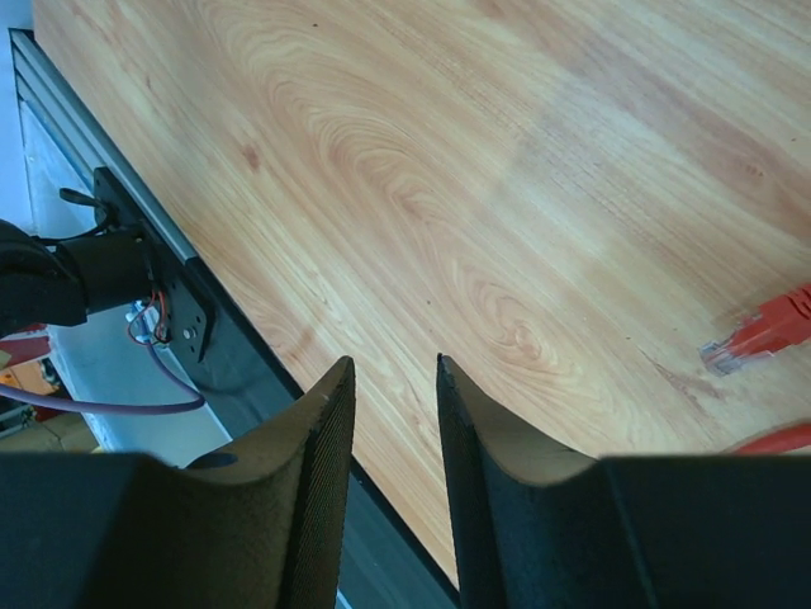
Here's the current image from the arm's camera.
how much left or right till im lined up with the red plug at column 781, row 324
10.9 cm right to line up with the red plug at column 781, row 324.
